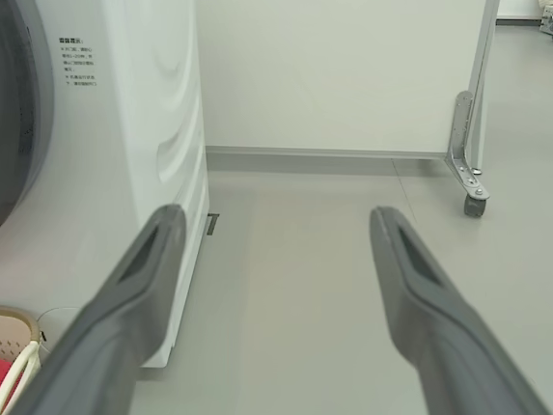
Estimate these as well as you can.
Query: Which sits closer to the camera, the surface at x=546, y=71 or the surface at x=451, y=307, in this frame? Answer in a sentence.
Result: The closer one is the surface at x=451, y=307.
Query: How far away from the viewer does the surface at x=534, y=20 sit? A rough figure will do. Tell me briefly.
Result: Roughly 2716 millimeters from the viewpoint.
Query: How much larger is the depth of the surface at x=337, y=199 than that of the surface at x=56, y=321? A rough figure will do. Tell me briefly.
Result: 471 millimeters, approximately.
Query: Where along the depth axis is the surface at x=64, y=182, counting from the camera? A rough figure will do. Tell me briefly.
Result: Close to 455 millimeters.
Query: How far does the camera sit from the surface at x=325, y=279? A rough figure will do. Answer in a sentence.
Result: The surface at x=325, y=279 sits about 802 millimeters away.
